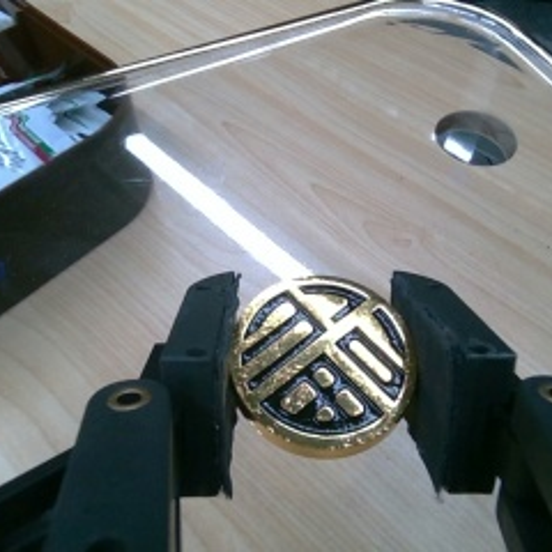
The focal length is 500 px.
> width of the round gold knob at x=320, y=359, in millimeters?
31 millimeters
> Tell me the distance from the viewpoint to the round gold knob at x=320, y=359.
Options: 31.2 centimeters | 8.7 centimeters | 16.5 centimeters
8.7 centimeters
